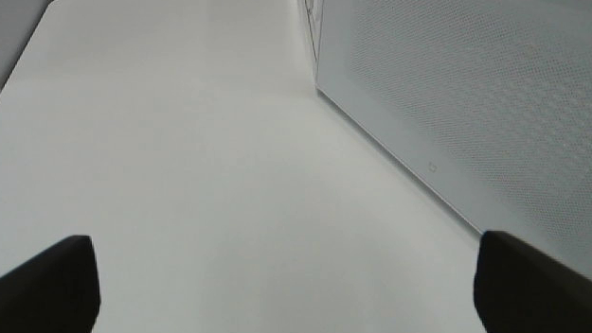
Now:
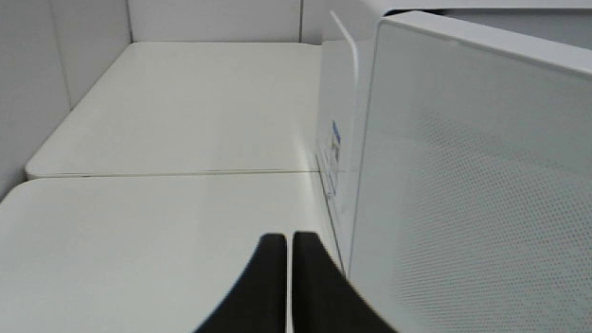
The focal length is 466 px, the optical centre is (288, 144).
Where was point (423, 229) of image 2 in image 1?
[363, 18]
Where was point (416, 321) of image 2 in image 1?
[357, 84]
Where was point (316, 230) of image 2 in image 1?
[299, 39]
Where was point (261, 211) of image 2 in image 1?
[256, 24]
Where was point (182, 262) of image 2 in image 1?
[195, 60]
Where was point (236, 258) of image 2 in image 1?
[236, 58]
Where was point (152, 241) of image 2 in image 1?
[171, 45]
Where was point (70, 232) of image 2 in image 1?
[104, 37]
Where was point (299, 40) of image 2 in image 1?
out of view
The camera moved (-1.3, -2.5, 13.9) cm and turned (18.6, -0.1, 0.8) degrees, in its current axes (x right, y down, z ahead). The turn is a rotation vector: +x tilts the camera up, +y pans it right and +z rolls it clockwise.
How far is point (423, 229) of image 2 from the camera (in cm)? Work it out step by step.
Match in image 1: (363, 18)
Lens distortion: small
Corrected for the turn = (363, 18) rotated by (-18.6, 0.1, -0.8) degrees = (361, 171)
Disparity in x = 361 − 423 = -62 px
Pixels from centre = 361 − 288 = 73 px
Depth = (focal length × move right − pixels from centre × move ahead) / disparity = (466 × (-1.3) − 73 × 13.9) / (-62) = (-605.8 − 1014.7) / (-62) = -1620.5 / (-62) = 26.1 cm
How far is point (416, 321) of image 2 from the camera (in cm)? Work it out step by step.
Match in image 1: (357, 84)
Lens distortion: small
Corrected for the turn = (357, 84) rotated by (-18.6, 0.1, -0.8) degrees = (359, 236)
Disparity in y = 236 − 321 = -85 px
Pixels from centre = 236 − 144 = 92 px
Depth = (focal length × move down − pixels from centre × move ahead) / disparity = (466 × (-2.5) − 92 × 13.9) / (-85) = (-1165 − 1278.8) / (-85) = -2443.8 / (-85) = 28.8 cm
